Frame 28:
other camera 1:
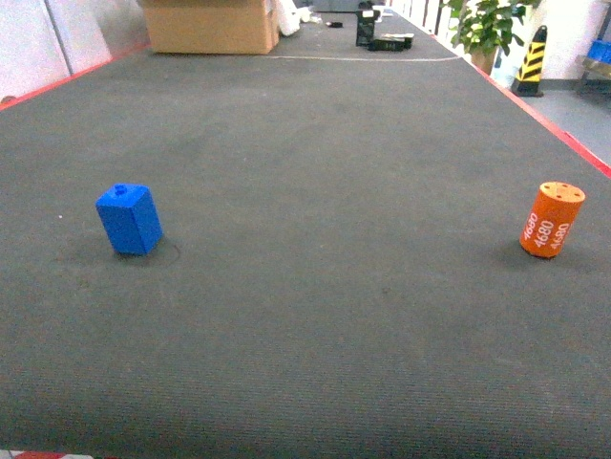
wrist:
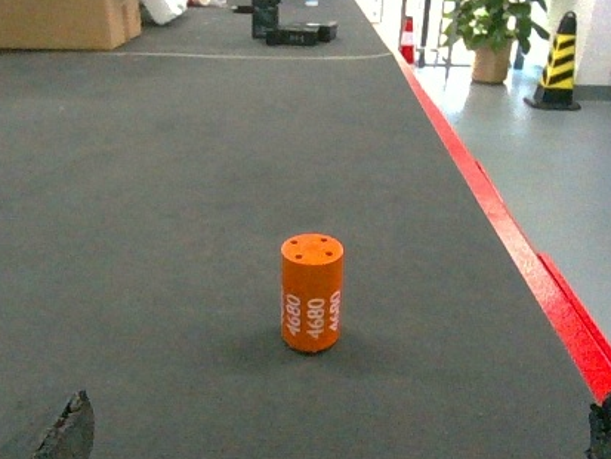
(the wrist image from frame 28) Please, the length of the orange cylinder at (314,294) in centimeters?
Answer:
8.8 cm
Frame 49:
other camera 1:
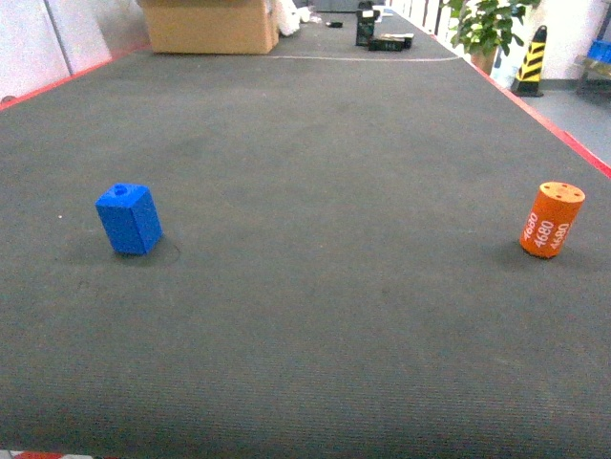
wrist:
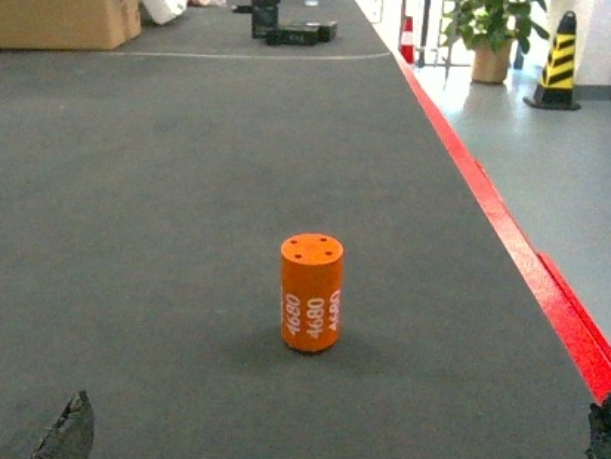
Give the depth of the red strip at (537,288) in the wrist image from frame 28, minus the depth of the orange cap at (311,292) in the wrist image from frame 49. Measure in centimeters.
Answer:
11.2 cm
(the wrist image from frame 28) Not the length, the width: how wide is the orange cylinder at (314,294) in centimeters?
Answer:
4.3 cm
